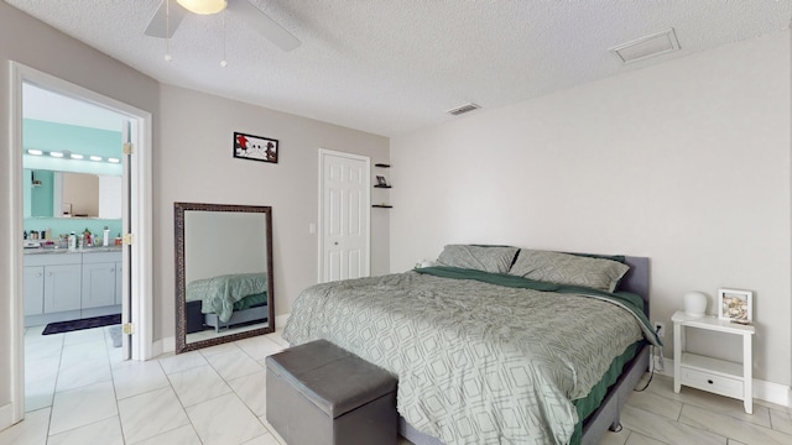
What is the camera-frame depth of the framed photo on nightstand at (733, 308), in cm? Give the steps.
Opposite edges: (735, 289), (735, 322)
True span parallel to the image plane ≈ 22.9 cm
Span in pixels = 322 − 289 = 33 px
Focal length ≈ 340 px
Depth = focal length × true span / span in pixels = 340 × 22.9 / 33 = 235.9 cm
